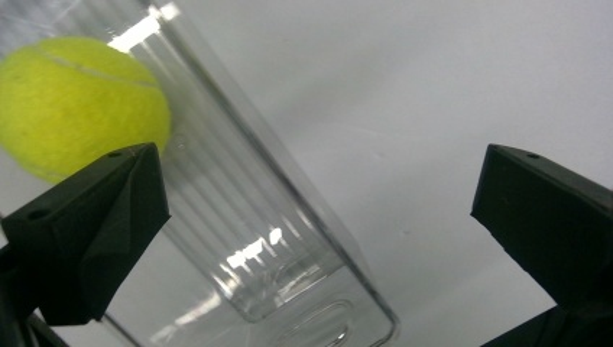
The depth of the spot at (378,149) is 19.3 cm.
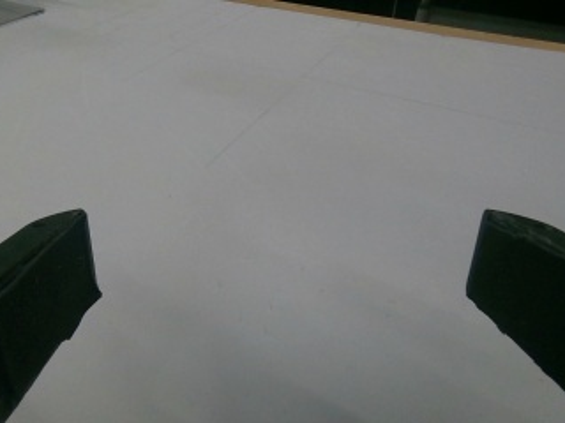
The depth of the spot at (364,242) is 17.6 cm.
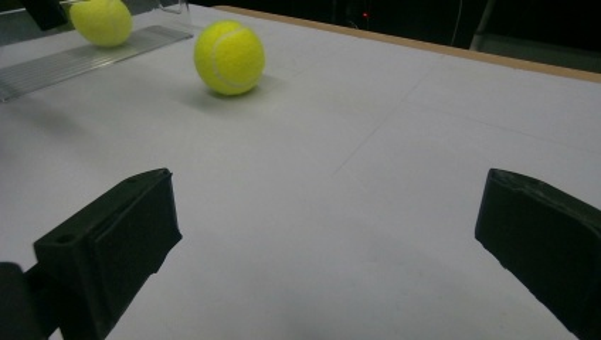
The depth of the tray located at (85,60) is 37.0 cm.
